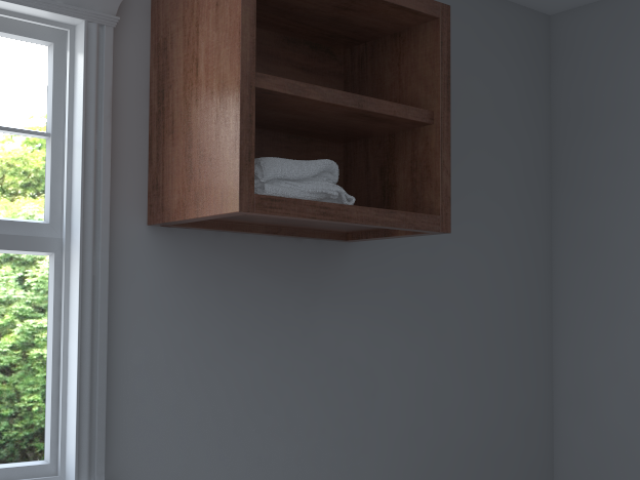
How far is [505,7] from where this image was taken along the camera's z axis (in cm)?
305

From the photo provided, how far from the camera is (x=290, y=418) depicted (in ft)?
7.68

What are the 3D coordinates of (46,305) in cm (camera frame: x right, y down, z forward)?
(-423, 101, 1378)

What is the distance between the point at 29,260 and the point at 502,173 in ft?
39.5

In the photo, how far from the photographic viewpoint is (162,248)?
2.11m

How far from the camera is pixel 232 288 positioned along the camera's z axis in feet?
7.36

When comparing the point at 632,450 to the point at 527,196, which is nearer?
the point at 632,450

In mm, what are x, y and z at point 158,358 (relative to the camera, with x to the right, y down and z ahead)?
(-376, 276, 2088)

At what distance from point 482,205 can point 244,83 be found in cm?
127

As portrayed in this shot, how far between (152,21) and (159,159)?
336mm

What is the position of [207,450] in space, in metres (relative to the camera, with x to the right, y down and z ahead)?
(-0.27, 0.51, 2.16)

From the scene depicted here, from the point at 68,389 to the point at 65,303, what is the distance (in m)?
0.19

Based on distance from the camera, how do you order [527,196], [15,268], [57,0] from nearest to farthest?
[57,0] < [527,196] < [15,268]

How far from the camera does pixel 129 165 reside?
2070 mm

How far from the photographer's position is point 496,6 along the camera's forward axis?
3026 millimetres

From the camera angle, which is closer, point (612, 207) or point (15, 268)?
point (612, 207)

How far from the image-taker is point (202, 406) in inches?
85.0

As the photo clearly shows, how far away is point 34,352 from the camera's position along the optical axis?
13.5m

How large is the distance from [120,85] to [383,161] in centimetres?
71

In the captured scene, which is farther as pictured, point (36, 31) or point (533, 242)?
point (533, 242)

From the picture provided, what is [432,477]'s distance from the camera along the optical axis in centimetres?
268

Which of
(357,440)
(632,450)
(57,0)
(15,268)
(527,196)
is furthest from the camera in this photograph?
(15,268)

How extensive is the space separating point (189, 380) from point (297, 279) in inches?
16.6
